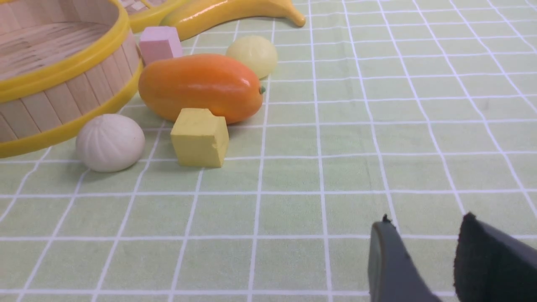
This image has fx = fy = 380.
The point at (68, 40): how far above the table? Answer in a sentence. The point at (68, 40) is 2.5 cm above the table.
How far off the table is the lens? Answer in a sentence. The camera is 22.1 cm above the table.
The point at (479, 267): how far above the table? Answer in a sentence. The point at (479, 267) is 12.5 cm above the table.
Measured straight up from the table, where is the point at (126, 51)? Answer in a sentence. Measured up from the table, the point at (126, 51) is at 4.2 cm.
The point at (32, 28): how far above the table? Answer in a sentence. Relative to the table, the height of the point at (32, 28) is 2.7 cm.
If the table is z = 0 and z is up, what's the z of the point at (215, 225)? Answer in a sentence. Relative to the table, the height of the point at (215, 225) is 0.0 cm.
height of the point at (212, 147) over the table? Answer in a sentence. Relative to the table, the height of the point at (212, 147) is 2.2 cm.
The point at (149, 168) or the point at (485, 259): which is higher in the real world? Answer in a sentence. The one that's higher is the point at (485, 259).
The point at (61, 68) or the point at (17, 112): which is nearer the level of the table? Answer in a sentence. Of the point at (61, 68) and the point at (17, 112), the point at (17, 112) is lower.
